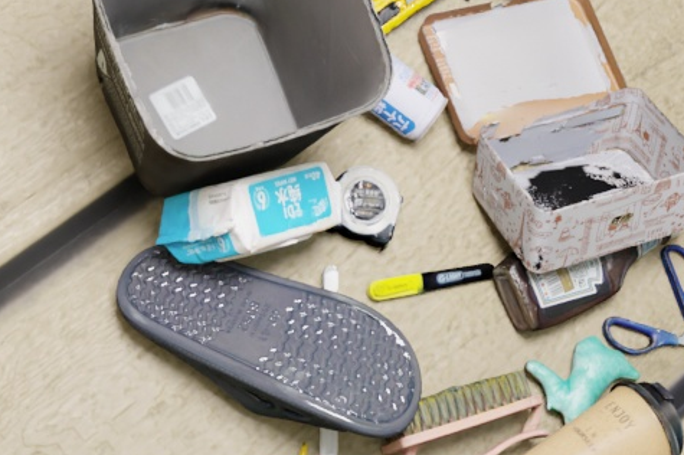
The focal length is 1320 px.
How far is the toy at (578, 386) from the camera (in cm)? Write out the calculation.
Edges: (545, 406), (625, 356)
Physical size parallel to the image plane ~ 8.6 cm
Apparent size = sqrt((625 - 545)**2 + (406 - 356)**2) = 94 px
Distance from the camera = focal length * physical size / apparent size = 1320 * 8.6 / 94 = 120.8 cm
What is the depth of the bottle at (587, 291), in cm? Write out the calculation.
Edges: (498, 264), (659, 247)
Physical size parallel to the image plane ~ 15.0 cm
Apparent size = sqrt((659 - 498)**2 + (264 - 247)**2) = 162 px
Distance from the camera = focal length * physical size / apparent size = 1320 * 15.0 / 162 = 122.2 cm
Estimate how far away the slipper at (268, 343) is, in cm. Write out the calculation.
Edges: (116, 298), (421, 391)
Physical size parallel to the image plane ~ 26.5 cm
Apparent size = sqrt((421 - 116)**2 + (391 - 298)**2) = 319 px
Distance from the camera = focal length * physical size / apparent size = 1320 * 26.5 / 319 = 109.7 cm
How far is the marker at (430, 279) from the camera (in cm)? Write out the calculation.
Edges: (367, 292), (493, 271)
Physical size parallel to the image plane ~ 11.5 cm
Apparent size = sqrt((493 - 367)**2 + (292 - 271)**2) = 128 px
Distance from the camera = focal length * physical size / apparent size = 1320 * 11.5 / 128 = 118.6 cm
